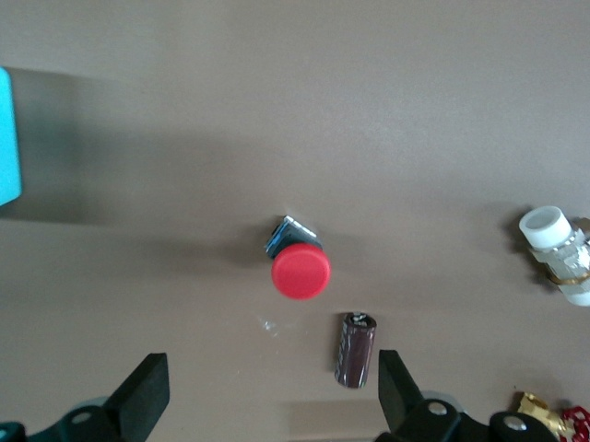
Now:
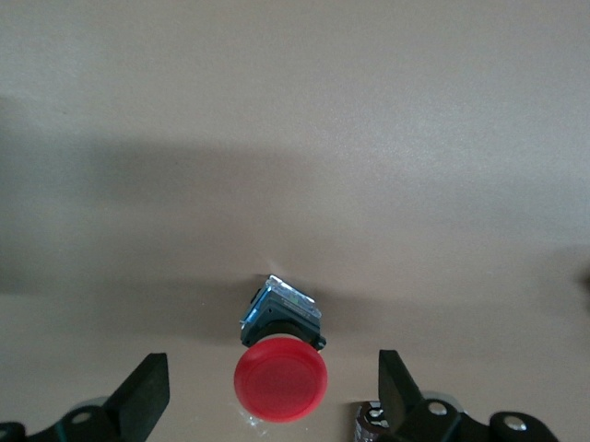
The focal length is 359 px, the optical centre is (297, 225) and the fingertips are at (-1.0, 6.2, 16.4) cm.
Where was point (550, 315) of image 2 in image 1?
[482, 251]
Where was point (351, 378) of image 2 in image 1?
[341, 294]
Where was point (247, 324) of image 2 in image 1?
[272, 246]
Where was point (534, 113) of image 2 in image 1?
[474, 106]
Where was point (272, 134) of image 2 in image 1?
[291, 114]
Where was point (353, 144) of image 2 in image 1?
[348, 123]
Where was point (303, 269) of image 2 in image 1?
[309, 213]
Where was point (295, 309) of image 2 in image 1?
[305, 236]
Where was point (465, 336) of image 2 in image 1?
[422, 265]
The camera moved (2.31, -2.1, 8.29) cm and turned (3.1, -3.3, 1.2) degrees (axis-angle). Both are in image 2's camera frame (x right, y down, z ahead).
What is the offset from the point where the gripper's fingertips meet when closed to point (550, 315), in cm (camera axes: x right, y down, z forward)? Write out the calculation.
Same point in image 1: (482, 251)
Lens distortion: small
Corrected for the turn = (482, 251) rotated by (-3.1, 3.3, -1.2) degrees = (511, 268)
Shift in y = 268 - 315 = -47 px
Pixels from centre = 268 - 225 = 43 px
Depth = (focal length · move down - pixels from centre · move ahead) / shift = (359 · (-2.1) - 43 · 8.29) / (-47) = (-753.9 - 356.47) / (-47) = -1110.37 / (-47) = 23.6 cm
Right of the camera ≈ 16.9 cm
Down from the camera ≈ 6.0 cm
Offset = (right, down, depth) - fingertips = (16.9, 6.0, 23.6) - (-1.0, 6.2, 16.4) = (17.9, -0.2, 7.2) cm
Between the fingers? no
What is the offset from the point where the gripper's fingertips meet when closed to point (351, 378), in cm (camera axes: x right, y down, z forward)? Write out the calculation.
Same point in image 1: (341, 294)
Lens distortion: small
Corrected for the turn = (341, 294) rotated by (-3.1, 3.3, -1.2) degrees = (365, 314)
Shift in y = 314 - 378 = -64 px
Pixels from centre = 314 - 225 = 89 px
Depth = (focal length · move down - pixels from centre · move ahead) / shift = (359 · (-2.1) - 89 · 8.29) / (-64) = (-753.9 - 737.81) / (-64) = -1491.71 / (-64) = 23.3 cm
Right of the camera ≈ 3.5 cm
Down from the camera ≈ 10.1 cm
Offset = (right, down, depth) - fingertips = (3.5, 10.1, 23.3) - (-1.0, 6.2, 16.4) = (4.5, 3.9, 6.9) cm
Between the fingers? no
